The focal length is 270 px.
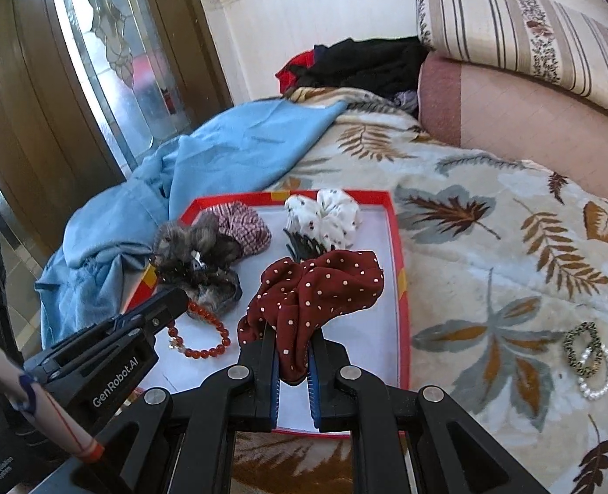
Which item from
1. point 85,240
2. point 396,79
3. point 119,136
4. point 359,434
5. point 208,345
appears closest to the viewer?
point 359,434

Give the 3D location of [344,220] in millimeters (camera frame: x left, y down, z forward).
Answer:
(-42, -28, 281)

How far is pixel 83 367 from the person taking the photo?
0.077m

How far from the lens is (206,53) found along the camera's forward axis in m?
0.877

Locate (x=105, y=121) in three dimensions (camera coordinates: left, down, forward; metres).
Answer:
(0.678, -0.441, 0.670)

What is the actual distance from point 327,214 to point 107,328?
23.0 cm

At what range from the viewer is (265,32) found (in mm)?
816

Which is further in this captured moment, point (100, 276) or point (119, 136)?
point (119, 136)

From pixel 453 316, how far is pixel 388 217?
0.450 feet

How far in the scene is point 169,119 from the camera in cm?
88.7

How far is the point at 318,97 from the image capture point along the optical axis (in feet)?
2.005

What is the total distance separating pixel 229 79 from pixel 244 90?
0.101 m

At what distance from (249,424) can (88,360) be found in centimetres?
8.4

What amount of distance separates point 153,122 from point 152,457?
109.6 cm

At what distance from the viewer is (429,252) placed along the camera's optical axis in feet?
0.884

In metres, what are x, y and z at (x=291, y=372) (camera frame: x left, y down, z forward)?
(0.004, 0.046, 0.092)

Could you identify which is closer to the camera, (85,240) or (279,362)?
(279,362)

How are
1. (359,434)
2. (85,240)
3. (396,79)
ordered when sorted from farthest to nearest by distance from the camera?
(396,79) > (85,240) > (359,434)

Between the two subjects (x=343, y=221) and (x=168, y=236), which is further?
(x=343, y=221)

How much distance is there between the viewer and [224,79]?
986mm

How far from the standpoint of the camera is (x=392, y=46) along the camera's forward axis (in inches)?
21.65

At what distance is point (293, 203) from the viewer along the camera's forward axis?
11.33 inches

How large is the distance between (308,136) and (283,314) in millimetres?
448
